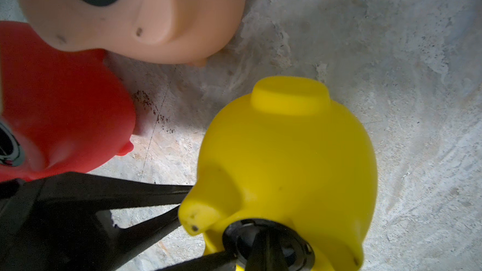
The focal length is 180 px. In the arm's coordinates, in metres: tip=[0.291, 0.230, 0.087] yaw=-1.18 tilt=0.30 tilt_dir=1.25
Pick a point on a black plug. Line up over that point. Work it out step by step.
Black plug: at (298, 255)
Where the gripper would land: (284, 169)
Gap right in the image ≈ 0.018 m
Gap up in the image ≈ 0.002 m
Image right, in the arm's axes = (cos(yaw), sin(yaw)) = (cos(-1.18), sin(-1.18)) = (0.381, -0.925)
Image up, in the arm's axes = (-sin(yaw), cos(yaw)) = (0.925, 0.381)
Move = gap right × image right + gap up × image up = 0.018 × (0.381, -0.925) + 0.002 × (0.925, 0.381) = (0.009, -0.016) m
New position = tip + move = (0.291, 0.230) + (0.009, -0.016) = (0.300, 0.214) m
Distance to move = √(0.009² + (-0.016)²) = 0.018 m
Already lined up (within 0.02 m)? 0.018 < 0.02, so yes
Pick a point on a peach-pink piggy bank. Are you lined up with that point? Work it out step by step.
Peach-pink piggy bank: at (155, 18)
Where the gripper would land: (284, 169)
Gap right in the image ≈ -0.043 m
Gap up in the image ≈ 0.097 m
Image right, in the arm's axes = (cos(yaw), sin(yaw)) = (cos(-1.18), sin(-1.18)) = (0.381, -0.925)
Image up, in the arm's axes = (-sin(yaw), cos(yaw)) = (0.925, 0.381)
Move = gap right × image right + gap up × image up = -0.043 × (0.381, -0.925) + 0.097 × (0.925, 0.381) = (0.073, 0.077) m
New position = tip + move = (0.291, 0.230) + (0.073, 0.077) = (0.364, 0.307) m
Distance to move = √(0.073² + 0.077²) = 0.106 m
Lined up (within 0.02 m)? 0.106 ≥ 0.02, so no
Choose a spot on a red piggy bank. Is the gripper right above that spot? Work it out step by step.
Red piggy bank: at (58, 111)
Where the gripper would land: (284, 169)
Gap right in the image ≈ -0.148 m
Gap up in the image ≈ 0.055 m
Image right, in the arm's axes = (cos(yaw), sin(yaw)) = (cos(-1.18), sin(-1.18)) = (0.381, -0.925)
Image up, in the arm's axes = (-sin(yaw), cos(yaw)) = (0.925, 0.381)
Move = gap right × image right + gap up × image up = -0.148 × (0.381, -0.925) + 0.055 × (0.925, 0.381) = (-0.006, 0.158) m
New position = tip + move = (0.291, 0.230) + (-0.006, 0.158) = (0.285, 0.388) m
Distance to move = √((-0.006)² + 0.158²) = 0.158 m
Lined up (within 0.02 m)? 0.158 ≥ 0.02, so no
